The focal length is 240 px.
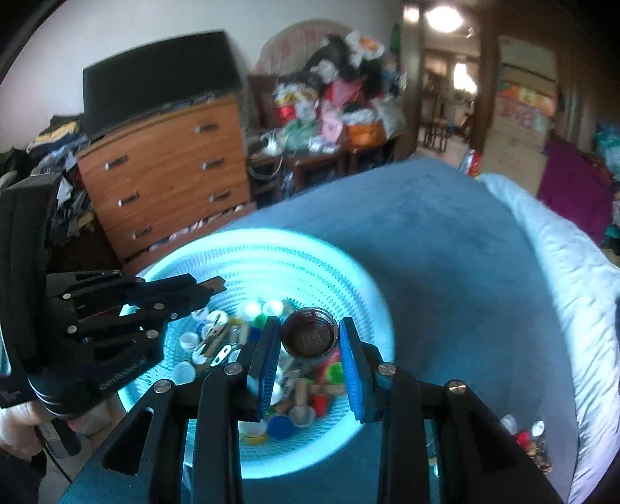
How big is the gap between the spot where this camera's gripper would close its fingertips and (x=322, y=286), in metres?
0.238

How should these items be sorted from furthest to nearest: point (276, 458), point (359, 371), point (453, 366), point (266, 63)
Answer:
point (266, 63) → point (453, 366) → point (276, 458) → point (359, 371)

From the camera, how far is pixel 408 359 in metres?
0.330

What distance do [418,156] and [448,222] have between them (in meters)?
2.413

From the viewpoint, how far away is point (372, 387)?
7.0cm

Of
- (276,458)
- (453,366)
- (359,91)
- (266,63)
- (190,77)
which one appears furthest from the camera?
(359,91)

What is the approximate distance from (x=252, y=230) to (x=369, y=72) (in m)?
1.742

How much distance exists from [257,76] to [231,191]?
796 mm

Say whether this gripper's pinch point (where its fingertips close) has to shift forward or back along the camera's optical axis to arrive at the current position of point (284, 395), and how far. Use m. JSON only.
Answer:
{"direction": "forward", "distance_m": 0.125}

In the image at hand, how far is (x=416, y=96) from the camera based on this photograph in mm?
1871

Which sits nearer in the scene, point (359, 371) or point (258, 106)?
point (359, 371)

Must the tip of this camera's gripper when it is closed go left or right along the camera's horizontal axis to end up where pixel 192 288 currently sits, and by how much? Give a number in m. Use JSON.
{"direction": "left", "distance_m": 0.091}

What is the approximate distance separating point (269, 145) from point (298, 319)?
1.308m

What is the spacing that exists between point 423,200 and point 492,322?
1.517ft

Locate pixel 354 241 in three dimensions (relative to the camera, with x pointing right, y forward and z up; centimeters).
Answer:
(10.4, 54.1, 4.9)

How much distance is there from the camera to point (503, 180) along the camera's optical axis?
0.744m

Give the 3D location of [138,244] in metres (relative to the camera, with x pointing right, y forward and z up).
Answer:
(-0.830, 0.937, 0.091)

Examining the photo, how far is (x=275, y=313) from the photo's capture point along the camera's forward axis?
0.385m

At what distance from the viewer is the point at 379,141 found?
4.925ft

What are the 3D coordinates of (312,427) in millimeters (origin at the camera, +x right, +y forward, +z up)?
(4, 225, -188)

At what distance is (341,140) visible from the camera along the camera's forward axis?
4.656 feet

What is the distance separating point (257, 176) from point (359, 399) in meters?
1.333

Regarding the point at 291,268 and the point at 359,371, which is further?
the point at 291,268

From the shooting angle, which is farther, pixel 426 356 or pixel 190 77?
pixel 190 77

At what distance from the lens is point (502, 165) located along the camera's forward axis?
0.998 metres

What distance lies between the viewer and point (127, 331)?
0.320 feet

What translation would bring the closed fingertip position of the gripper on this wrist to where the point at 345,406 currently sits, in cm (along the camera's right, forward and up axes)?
(3.7, 8.8, -11.5)
